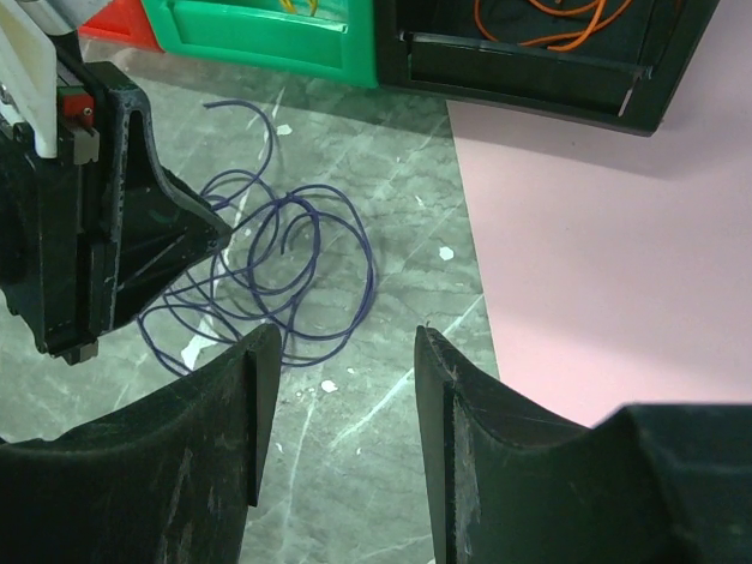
how much left or right till im lined up with the black bin at (602, 84)
(in inches) Number only. Use signs: + is right.
Answer:
3.8
How far is the fingertip position from the green bin at (228, 24)? (in inches) Number only.
Answer:
7.0
How far off is the pink sheet at (669, 243) from the hand's fingertips? (in inches) Number only.
Answer:
6.6
How far ahead of your fingertips is the black bin at (602, 84), counting only the way the gripper faces? (in inches) Number only.
Answer:
4.1
